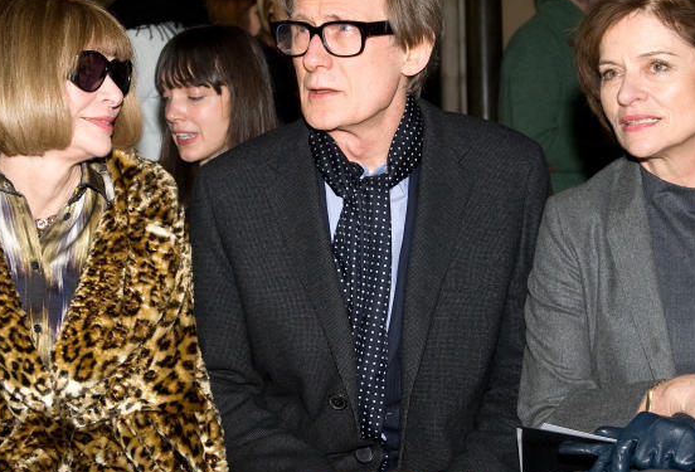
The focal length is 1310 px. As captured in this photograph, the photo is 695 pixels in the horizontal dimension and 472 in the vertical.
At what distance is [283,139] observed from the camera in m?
3.11

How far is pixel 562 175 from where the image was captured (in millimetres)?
5733

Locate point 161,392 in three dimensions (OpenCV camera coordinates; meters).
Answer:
(-0.39, 0.33, 2.72)

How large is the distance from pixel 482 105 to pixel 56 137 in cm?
605

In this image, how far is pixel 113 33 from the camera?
2851 mm

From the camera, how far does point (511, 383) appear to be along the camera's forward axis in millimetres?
3030

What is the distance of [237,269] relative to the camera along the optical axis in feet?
9.72

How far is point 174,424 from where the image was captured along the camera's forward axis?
2.70m

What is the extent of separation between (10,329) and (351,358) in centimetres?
73

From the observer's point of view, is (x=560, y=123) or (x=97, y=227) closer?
(x=97, y=227)

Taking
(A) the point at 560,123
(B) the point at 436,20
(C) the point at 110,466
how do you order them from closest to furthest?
(C) the point at 110,466 < (B) the point at 436,20 < (A) the point at 560,123

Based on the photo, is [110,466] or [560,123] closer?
[110,466]

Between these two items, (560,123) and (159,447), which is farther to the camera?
(560,123)

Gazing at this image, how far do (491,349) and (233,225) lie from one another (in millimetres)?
651

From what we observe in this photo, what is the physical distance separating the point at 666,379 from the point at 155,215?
45.3 inches

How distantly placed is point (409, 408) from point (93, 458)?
2.29 feet

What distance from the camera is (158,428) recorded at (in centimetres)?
268

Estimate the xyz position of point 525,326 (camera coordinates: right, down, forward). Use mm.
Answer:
(412, 210, 3023)

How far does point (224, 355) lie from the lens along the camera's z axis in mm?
2935

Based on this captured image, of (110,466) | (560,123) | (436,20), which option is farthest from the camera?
(560,123)

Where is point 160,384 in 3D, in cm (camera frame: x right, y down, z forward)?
(-39, 31, 272)

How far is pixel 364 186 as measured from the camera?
3012mm

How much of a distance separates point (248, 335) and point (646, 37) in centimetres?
111
